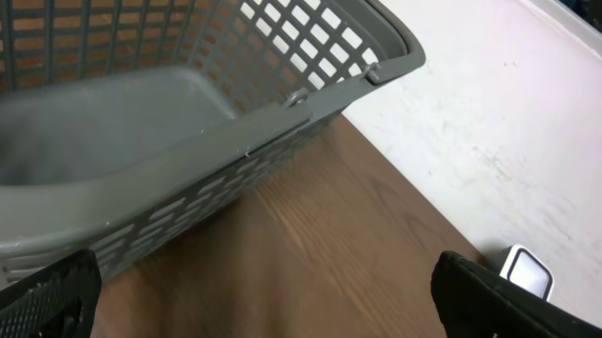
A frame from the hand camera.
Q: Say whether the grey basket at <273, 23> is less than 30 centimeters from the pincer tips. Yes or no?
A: No.
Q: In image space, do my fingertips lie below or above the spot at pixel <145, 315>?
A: Above.
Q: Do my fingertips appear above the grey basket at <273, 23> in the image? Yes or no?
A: No.
